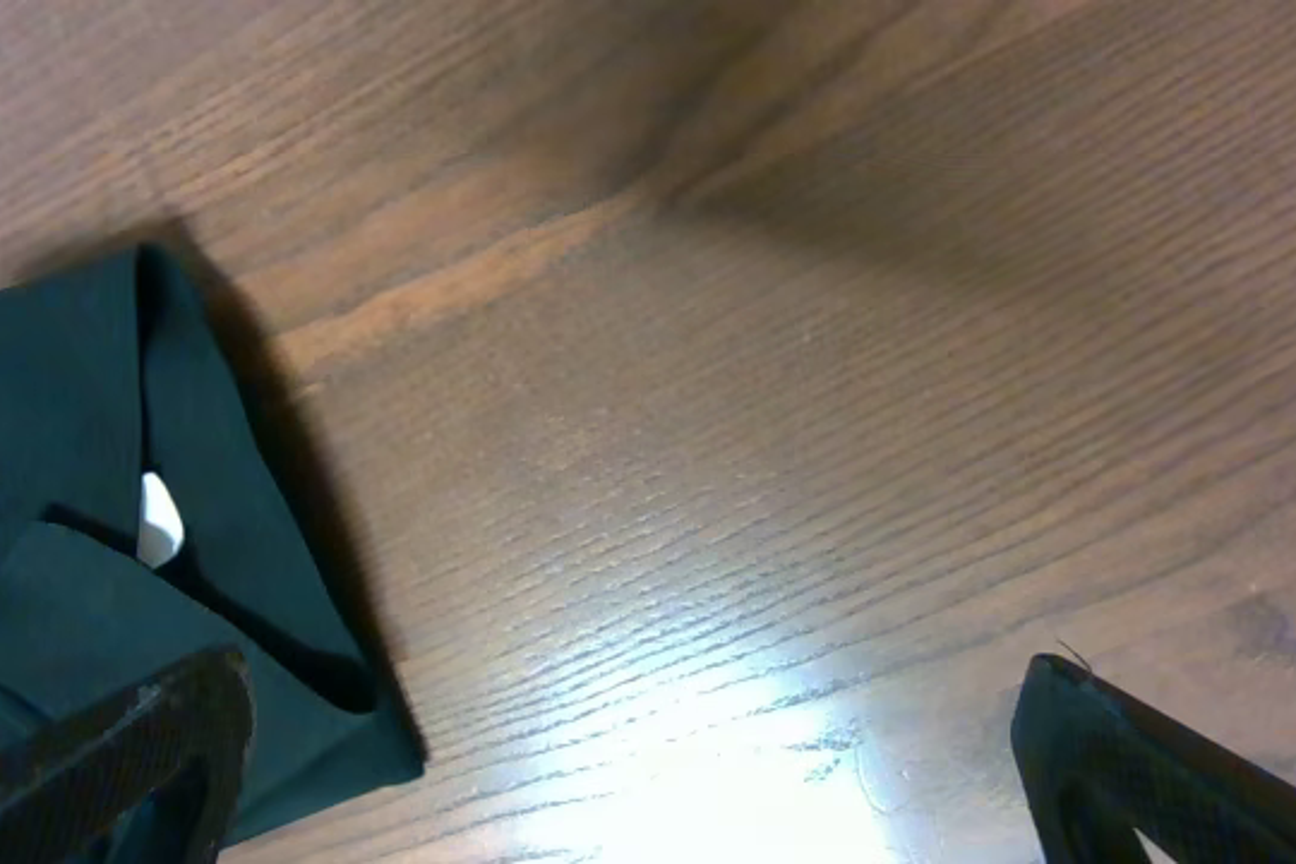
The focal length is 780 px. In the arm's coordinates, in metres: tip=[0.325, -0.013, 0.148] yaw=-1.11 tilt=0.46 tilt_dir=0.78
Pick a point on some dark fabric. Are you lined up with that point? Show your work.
Dark fabric: at (68, 394)
Where the gripper would land: (711, 542)
Offset right in the picture ≈ -0.226 m
Offset up in the picture ≈ 0.047 m
Picture right, in the arm's axes = (cos(yaw), sin(yaw)) = (cos(-1.11), sin(-1.11)) = (0.445, -0.896)
Picture up, in the arm's axes = (-sin(yaw), cos(yaw)) = (0.896, 0.445)
Move = offset right × picture right + offset up × picture up = -0.226 × (0.445, -0.896) + 0.047 × (0.896, 0.445) = (-0.058, 0.223) m
Goal = tip + move = (0.325, -0.013) + (-0.058, 0.223) = (0.267, 0.210) m
Distance to move = √((-0.058)² + 0.223²) = 0.230 m
Lined up (within 0.02 m)? 0.230 ≥ 0.02, so no
